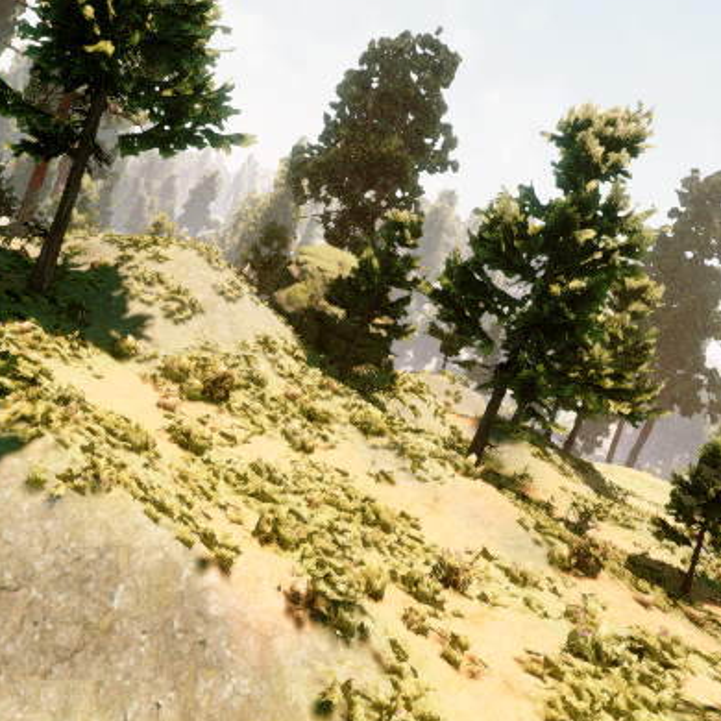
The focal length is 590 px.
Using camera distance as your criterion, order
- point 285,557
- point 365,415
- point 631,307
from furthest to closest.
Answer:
point 631,307, point 365,415, point 285,557

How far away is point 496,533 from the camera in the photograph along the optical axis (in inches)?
499

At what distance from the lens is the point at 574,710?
26.0 ft

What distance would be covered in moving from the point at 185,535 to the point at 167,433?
4.45 metres

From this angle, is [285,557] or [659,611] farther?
[659,611]

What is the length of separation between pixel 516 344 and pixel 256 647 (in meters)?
13.0

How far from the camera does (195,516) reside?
7872mm

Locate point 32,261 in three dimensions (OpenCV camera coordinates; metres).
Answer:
(-8.70, -2.59, 14.44)

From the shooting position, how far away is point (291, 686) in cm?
662

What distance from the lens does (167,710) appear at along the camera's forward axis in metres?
6.11

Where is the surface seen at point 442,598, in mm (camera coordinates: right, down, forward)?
(1130, 3441, 9591)

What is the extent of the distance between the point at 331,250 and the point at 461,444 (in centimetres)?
1000

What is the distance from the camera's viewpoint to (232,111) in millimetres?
12301

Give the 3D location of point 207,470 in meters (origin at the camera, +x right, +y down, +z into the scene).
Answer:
(-2.68, 1.87, 10.30)

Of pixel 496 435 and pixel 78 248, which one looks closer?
pixel 78 248

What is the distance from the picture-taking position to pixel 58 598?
6.27 m

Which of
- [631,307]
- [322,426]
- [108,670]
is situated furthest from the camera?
[631,307]

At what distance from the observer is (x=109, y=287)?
14.3 meters

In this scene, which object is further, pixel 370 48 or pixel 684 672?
pixel 370 48

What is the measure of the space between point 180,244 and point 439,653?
516 inches

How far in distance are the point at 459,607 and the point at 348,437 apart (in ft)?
17.9

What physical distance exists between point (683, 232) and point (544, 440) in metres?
57.5

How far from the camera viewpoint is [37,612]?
6177mm
